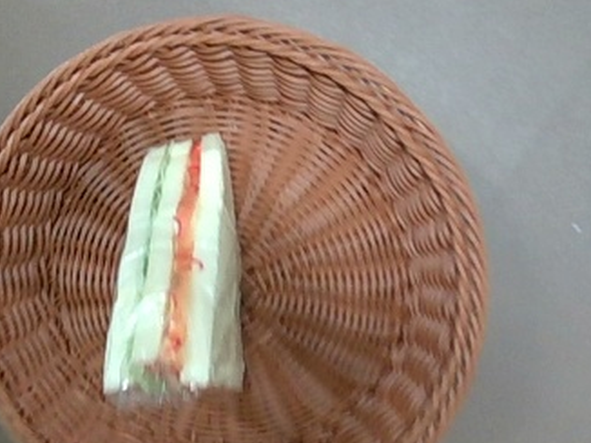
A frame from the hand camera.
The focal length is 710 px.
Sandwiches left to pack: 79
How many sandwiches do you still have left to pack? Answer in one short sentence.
There are 79 sandwiches left to pack.

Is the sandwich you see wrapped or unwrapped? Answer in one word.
Wrapped

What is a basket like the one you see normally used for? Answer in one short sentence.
It is normally used for holding or carrying items.

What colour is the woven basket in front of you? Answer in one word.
Brown

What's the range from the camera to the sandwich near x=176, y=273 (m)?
approx. 0.339m

